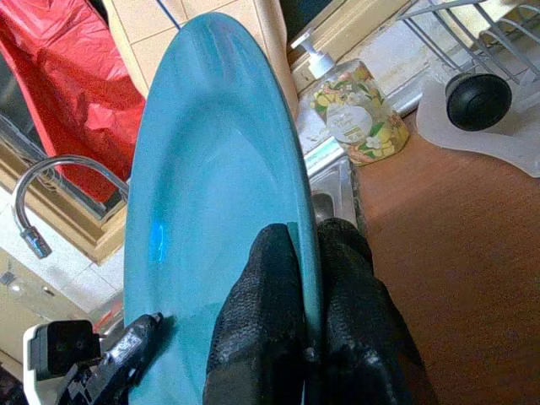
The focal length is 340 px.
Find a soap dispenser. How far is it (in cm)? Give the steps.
Pixel: (355, 111)
Endpoints: (303, 35), (385, 157)
Apparent size = sqrt((385 - 303)^2 + (157 - 35)^2) = 147 px
Physical size: about 18.0 cm
Distance = focal length * physical size / apparent size = 340 * 18.0 / 147 = 41.6 cm
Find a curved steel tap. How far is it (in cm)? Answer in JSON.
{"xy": [30, 235], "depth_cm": 58.4}
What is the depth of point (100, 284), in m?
0.900
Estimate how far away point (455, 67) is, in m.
0.431
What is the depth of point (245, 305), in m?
0.063
